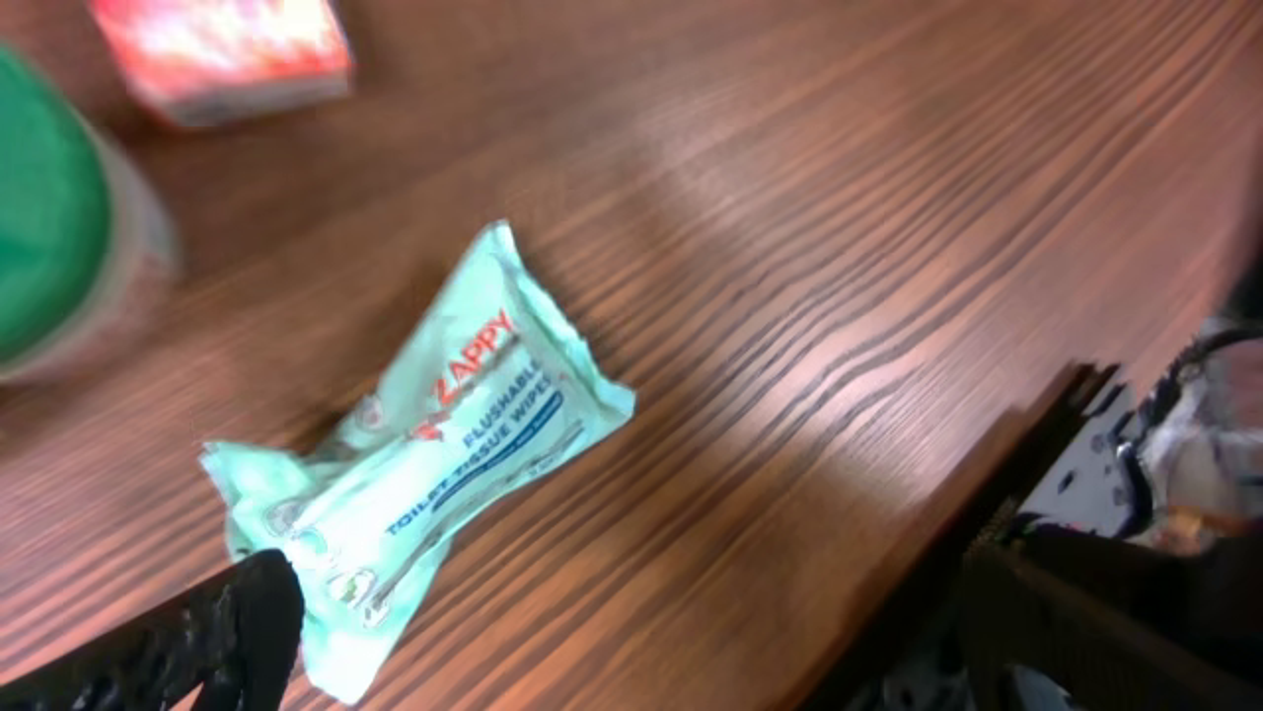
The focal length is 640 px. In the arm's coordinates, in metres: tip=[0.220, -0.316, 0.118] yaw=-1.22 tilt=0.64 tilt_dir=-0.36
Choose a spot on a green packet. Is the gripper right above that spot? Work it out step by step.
Green packet: pixel (494, 401)
Going straight down, the gripper lands at: (482, 480)
Error right in the image ~ 0.002 m
Error up in the image ~ 0.022 m
Image right, in the arm's axes = (cos(yaw), sin(yaw)) = (cos(-1.22), sin(-1.22)) = (0.344, -0.939)
Image up, in the arm's axes = (-sin(yaw), cos(yaw)) = (0.939, 0.344)
Move = error right * image right + error up * image up = 0.002 * (0.344, -0.939) + 0.022 * (0.939, 0.344) = (0.021, 0.006) m
Goal = tip + move = (0.220, -0.316) + (0.021, 0.006) = (0.241, -0.310) m
Distance to move = sqrt(0.021**2 + 0.006**2) = 0.022 m
Lined up (within 0.02 m)? 0.022 >= 0.02, so no
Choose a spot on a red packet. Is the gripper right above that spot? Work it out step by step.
Red packet: pixel (225, 60)
Going straight down, the gripper lands at: (482, 480)
Error right in the image ~ -0.065 m
Error up in the image ~ 0.109 m
Image right, in the arm's axes = (cos(yaw), sin(yaw)) = (cos(-1.22), sin(-1.22)) = (0.344, -0.939)
Image up, in the arm's axes = (-sin(yaw), cos(yaw)) = (0.939, 0.344)
Move = error right * image right + error up * image up = -0.065 * (0.344, -0.939) + 0.109 * (0.939, 0.344) = (0.080, 0.099) m
Goal = tip + move = (0.220, -0.316) + (0.080, 0.099) = (0.300, -0.217) m
Distance to move = sqrt(0.080**2 + 0.099**2) = 0.127 m
Lined up (within 0.02 m)? 0.127 >= 0.02, so no
